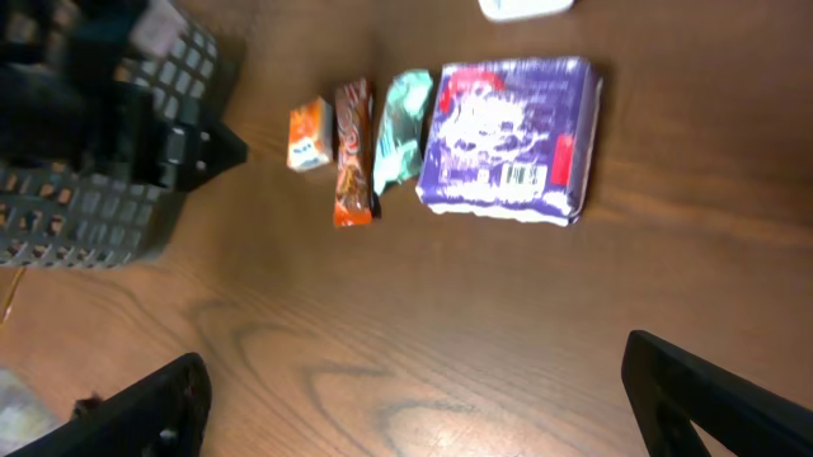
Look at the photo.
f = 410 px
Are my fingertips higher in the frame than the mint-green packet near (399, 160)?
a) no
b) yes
a
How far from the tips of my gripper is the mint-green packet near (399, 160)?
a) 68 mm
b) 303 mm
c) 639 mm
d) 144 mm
b
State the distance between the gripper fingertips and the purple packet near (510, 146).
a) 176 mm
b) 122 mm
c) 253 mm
c
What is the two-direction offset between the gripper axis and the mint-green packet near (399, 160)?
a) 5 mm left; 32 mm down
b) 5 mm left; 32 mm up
a
